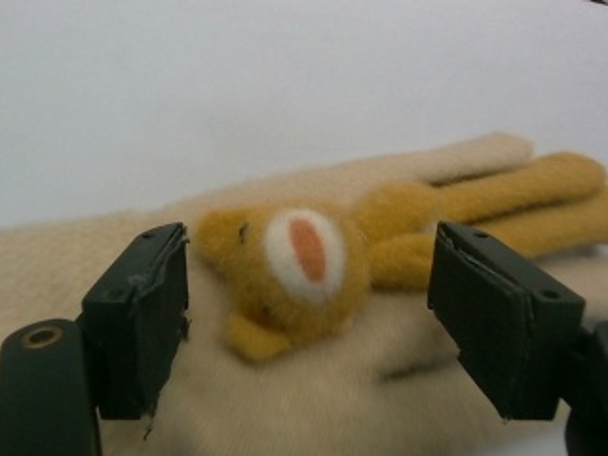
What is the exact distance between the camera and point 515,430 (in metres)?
0.10

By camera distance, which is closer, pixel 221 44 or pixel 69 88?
pixel 69 88

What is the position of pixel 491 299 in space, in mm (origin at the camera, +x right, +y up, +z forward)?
(33, -13, 75)

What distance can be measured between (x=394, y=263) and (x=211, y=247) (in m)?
0.04

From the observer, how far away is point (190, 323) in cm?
9.2

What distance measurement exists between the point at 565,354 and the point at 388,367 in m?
0.04

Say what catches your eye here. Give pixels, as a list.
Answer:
- cream glove [158,399]

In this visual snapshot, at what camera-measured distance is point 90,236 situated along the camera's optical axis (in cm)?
11.2

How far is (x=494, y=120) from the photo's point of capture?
19.0cm

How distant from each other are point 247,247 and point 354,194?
52 mm

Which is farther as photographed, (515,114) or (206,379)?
(515,114)

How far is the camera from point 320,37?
0.21m

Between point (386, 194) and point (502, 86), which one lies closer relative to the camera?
point (386, 194)

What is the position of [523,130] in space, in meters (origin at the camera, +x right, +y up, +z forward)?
(0.096, 0.043, 0.188)

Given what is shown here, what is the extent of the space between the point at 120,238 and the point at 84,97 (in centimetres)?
8.8

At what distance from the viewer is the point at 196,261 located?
98 millimetres

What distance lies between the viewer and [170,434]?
0.08 metres

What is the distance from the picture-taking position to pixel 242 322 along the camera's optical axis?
9.9cm
